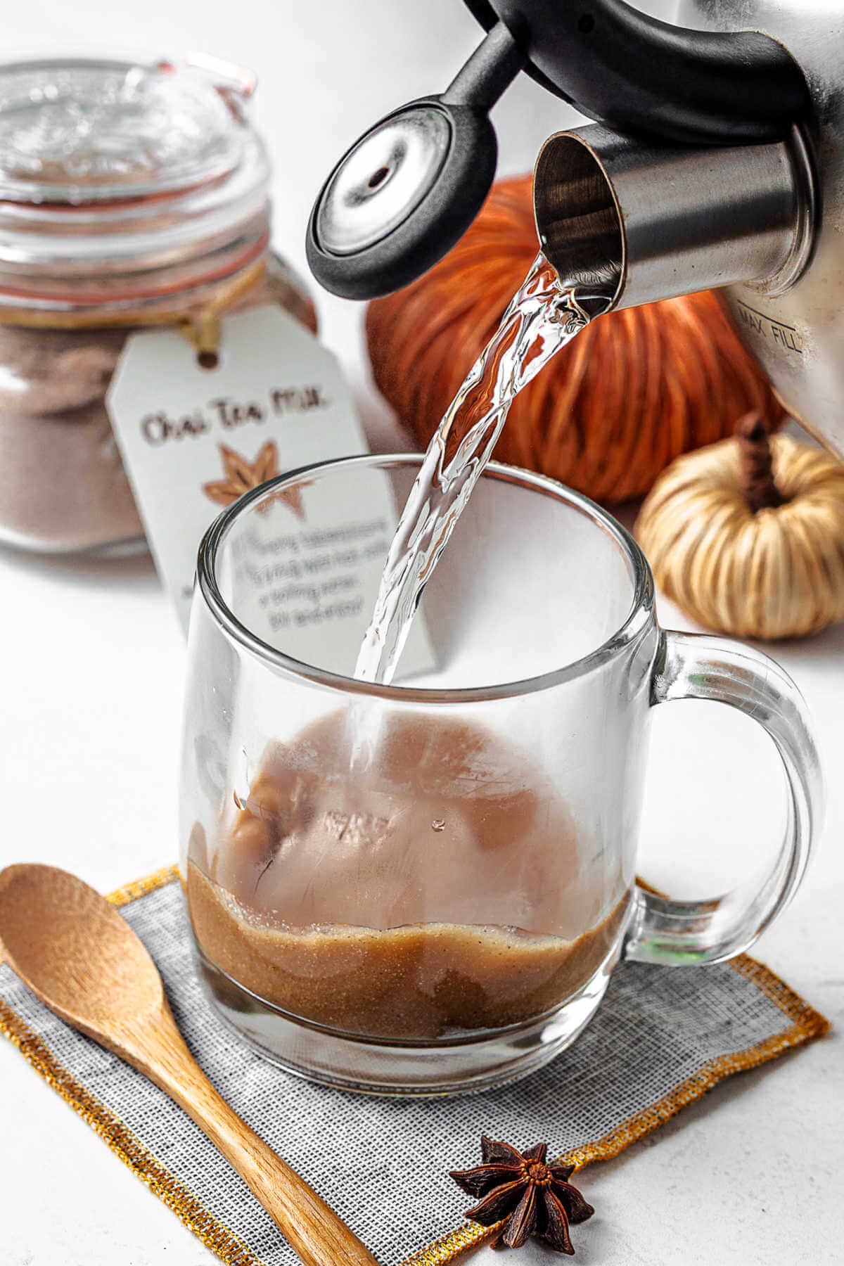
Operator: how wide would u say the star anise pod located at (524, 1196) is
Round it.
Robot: The star anise pod located at (524, 1196): about 1 inch.
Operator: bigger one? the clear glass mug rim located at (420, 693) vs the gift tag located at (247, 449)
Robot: Going with the gift tag.
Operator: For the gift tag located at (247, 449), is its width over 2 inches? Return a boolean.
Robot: True
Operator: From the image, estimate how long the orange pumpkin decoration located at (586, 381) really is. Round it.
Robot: 4 inches end to end.
